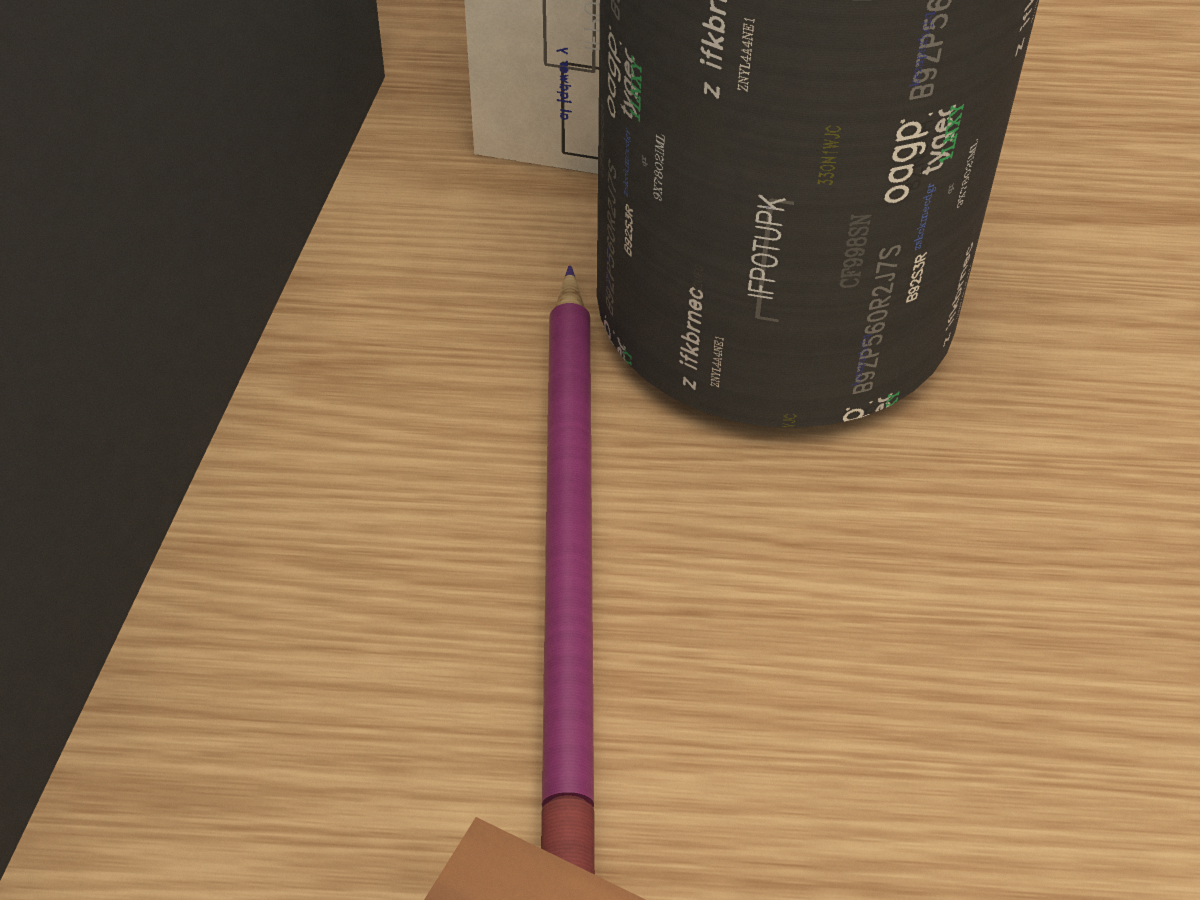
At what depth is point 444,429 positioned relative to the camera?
0.957 feet

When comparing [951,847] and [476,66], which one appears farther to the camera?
[476,66]

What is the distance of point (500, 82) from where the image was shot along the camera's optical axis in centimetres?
32.5

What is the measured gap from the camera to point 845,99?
0.23 meters

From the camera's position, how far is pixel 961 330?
309mm

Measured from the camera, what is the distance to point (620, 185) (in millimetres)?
267

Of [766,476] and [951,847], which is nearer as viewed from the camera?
[951,847]

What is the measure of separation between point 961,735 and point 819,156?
93 mm

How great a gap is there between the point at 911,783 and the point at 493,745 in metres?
0.07

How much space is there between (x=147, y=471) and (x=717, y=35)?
0.12 metres

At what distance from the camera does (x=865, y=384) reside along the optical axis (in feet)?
0.92

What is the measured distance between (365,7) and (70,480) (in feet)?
0.47

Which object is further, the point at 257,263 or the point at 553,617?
the point at 257,263

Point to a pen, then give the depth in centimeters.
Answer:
(569,589), 25.9 centimeters

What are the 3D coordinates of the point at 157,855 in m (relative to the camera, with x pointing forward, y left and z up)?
(0.237, 0.066, -0.060)

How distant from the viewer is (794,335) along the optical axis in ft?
0.88

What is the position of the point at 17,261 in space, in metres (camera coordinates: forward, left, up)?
(0.210, 0.077, 0.025)

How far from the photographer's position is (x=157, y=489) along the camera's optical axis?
269 mm
